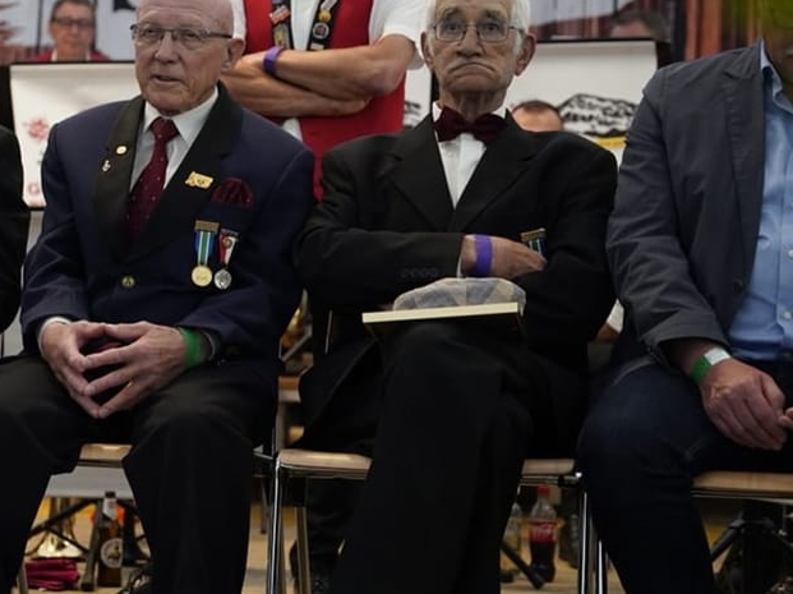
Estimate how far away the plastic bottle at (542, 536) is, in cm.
1103.2
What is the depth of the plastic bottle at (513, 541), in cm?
1267.2
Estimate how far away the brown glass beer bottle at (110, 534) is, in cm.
1034.3
